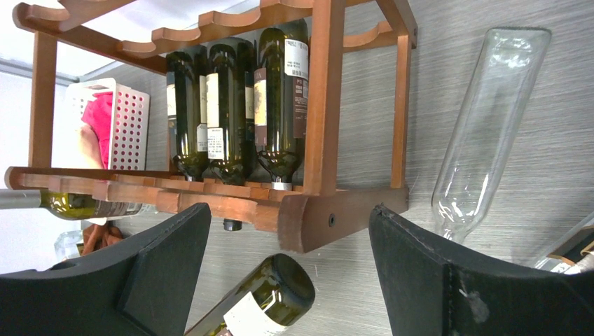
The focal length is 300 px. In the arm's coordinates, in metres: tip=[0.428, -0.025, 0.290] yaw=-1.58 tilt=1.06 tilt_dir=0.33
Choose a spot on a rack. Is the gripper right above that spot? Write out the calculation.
Rack: pixel (314, 213)
Where the gripper would land: (296, 208)
Gap right in the image ≈ 0.005 m
Gap up in the image ≈ -0.003 m
Image right, in the arm's axes = (cos(yaw), sin(yaw)) = (cos(-1.58), sin(-1.58)) = (-0.009, -1.000)
Image up, in the arm's axes = (-sin(yaw), cos(yaw)) = (1.000, -0.009)
Move = gap right * image right + gap up * image up = 0.005 * (-0.009, -1.000) + (-0.003) * (1.000, -0.009) = (-0.003, -0.005) m
Goal = tip + move = (0.428, -0.025) + (-0.003, -0.005) = (0.425, -0.030) m
Length of the move = sqrt((-0.003)^2 + (-0.005)^2) = 0.006 m
Lined up (within 0.02 m)? 0.006 < 0.02, so yes
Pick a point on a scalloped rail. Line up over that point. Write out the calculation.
Scalloped rail: pixel (219, 24)
Where the gripper would land: (296, 208)
Gap right in the image ≈ -0.170 m
Gap up in the image ≈ 0.214 m
Image right, in the arm's axes = (cos(yaw), sin(yaw)) = (cos(-1.58), sin(-1.58)) = (-0.009, -1.000)
Image up, in the arm's axes = (-sin(yaw), cos(yaw)) = (1.000, -0.009)
Move = gap right * image right + gap up * image up = -0.170 * (-0.009, -1.000) + 0.214 * (1.000, -0.009) = (0.216, 0.168) m
Goal = tip + move = (0.428, -0.025) + (0.216, 0.168) = (0.644, 0.143) m
Length of the move = sqrt(0.216^2 + 0.168^2) = 0.274 m
Lined up before the move (within 0.02 m)? 0.274 >= 0.02, so no
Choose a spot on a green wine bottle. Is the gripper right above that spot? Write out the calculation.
Green wine bottle: pixel (188, 59)
Where the gripper would land: (296, 208)
Gap right in the image ≈ -0.299 m
Gap up in the image ≈ 0.229 m
Image right, in the arm's axes = (cos(yaw), sin(yaw)) = (cos(-1.58), sin(-1.58)) = (-0.009, -1.000)
Image up, in the arm's axes = (-sin(yaw), cos(yaw)) = (1.000, -0.009)
Move = gap right * image right + gap up * image up = -0.299 * (-0.009, -1.000) + 0.229 * (1.000, -0.009) = (0.232, 0.297) m
Goal = tip + move = (0.428, -0.025) + (0.232, 0.297) = (0.660, 0.272) m
Length of the move = sqrt(0.232^2 + 0.297^2) = 0.377 m
Lined up (within 0.02 m)? 0.377 >= 0.02, so no
